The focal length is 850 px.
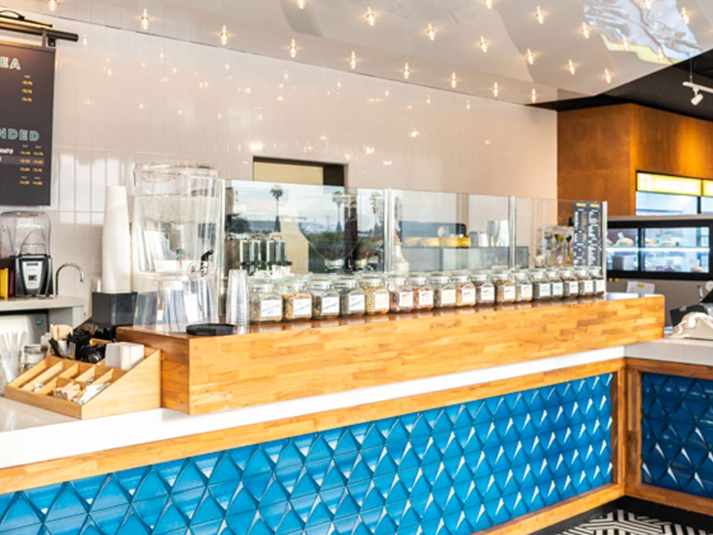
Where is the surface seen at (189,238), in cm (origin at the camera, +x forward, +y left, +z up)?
(279, 56, 10)

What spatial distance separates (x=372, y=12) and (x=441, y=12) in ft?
1.52

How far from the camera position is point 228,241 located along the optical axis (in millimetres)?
2887

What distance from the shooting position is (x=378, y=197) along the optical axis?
3357 millimetres

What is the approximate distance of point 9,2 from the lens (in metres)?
5.01

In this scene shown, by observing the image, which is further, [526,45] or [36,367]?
[526,45]

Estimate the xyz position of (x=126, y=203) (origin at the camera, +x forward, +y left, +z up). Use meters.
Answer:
(2.82, 0.78, 0.22)

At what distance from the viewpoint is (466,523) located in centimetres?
360

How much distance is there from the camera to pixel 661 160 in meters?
9.73

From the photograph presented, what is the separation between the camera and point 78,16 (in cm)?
542

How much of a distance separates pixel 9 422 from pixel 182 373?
0.49 meters

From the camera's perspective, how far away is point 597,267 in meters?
4.46

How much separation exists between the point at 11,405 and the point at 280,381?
82 centimetres

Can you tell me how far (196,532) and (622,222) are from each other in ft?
21.6

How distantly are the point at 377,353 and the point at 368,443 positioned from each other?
346mm

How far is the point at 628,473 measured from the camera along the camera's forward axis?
14.4ft

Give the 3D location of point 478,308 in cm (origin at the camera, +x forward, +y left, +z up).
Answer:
(372, -52, -17)

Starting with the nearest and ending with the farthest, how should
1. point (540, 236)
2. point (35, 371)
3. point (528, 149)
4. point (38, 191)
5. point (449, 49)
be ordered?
point (35, 371), point (540, 236), point (38, 191), point (449, 49), point (528, 149)

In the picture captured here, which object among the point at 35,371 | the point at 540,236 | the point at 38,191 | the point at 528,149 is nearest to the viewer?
the point at 35,371

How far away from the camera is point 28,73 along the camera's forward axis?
5171 millimetres

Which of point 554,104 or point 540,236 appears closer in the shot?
point 540,236

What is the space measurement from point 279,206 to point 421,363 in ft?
2.71

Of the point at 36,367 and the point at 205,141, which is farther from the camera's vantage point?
the point at 205,141
